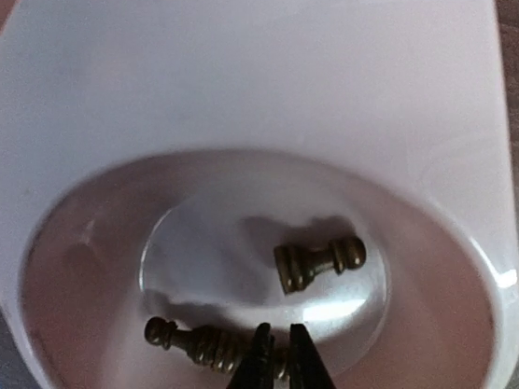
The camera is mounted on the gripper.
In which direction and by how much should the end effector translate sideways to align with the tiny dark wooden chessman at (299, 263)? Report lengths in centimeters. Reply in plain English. Should be 0.5 cm to the right.
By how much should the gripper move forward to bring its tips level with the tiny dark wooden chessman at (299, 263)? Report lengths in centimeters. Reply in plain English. Still 0.9 cm.
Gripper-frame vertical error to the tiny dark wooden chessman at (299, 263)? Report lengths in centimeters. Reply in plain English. That's 2.5 cm up, gripper frame.
